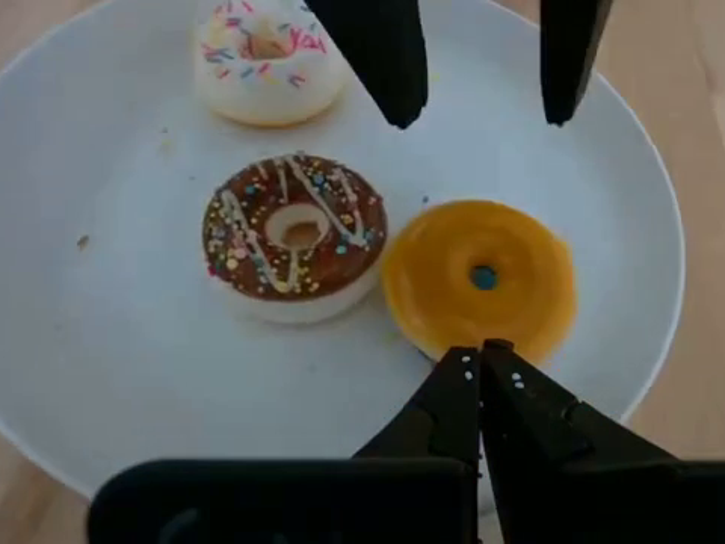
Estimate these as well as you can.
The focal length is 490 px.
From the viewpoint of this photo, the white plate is 11.3 centimeters away.
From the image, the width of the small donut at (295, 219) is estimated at 4.5 centimeters.
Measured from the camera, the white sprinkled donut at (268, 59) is 15.1 centimeters away.
